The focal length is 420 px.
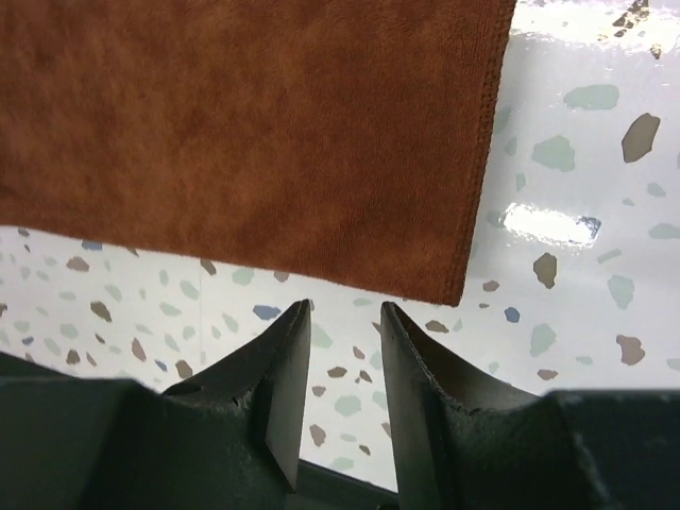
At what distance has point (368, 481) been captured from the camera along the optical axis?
0.309 metres

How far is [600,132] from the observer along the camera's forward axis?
0.181m

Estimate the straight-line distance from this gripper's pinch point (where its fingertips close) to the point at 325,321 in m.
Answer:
0.115

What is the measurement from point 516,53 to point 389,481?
0.930 ft

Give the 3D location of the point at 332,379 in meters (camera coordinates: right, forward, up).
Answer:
(-0.011, 0.279, -0.079)

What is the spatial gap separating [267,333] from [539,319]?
16.8 centimetres

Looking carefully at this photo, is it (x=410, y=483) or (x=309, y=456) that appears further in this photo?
(x=309, y=456)

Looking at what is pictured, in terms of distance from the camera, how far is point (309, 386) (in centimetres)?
28.7

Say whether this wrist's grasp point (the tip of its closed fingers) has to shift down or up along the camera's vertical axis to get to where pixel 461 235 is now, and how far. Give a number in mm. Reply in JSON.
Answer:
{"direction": "up", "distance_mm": 30}

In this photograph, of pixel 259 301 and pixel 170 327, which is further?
pixel 170 327

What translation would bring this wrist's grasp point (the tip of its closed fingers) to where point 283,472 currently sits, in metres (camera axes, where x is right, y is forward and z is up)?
(-0.012, -0.061, -0.027)

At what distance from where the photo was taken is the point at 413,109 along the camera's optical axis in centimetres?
19.1

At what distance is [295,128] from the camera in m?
0.209

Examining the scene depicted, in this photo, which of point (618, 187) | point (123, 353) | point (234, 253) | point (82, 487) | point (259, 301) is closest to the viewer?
point (82, 487)

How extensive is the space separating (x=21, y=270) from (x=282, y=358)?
1.085ft

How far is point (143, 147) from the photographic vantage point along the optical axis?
0.236 meters

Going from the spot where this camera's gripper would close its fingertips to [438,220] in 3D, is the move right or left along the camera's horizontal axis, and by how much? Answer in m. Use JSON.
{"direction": "right", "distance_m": 0.045}

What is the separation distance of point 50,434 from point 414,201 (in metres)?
0.188

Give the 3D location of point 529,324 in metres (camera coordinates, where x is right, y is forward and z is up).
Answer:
(0.098, 0.226, -0.034)

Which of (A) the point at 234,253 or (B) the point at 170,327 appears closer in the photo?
(A) the point at 234,253

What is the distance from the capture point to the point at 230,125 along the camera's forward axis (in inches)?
8.55

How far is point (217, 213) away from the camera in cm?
23.9

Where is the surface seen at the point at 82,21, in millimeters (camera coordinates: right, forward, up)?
(-138, 214, 124)

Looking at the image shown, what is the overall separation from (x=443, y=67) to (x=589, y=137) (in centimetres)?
7.2

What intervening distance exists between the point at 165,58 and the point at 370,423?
0.251 m

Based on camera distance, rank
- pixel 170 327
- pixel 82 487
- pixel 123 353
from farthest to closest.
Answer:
pixel 123 353, pixel 170 327, pixel 82 487

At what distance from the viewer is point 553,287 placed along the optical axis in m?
0.214
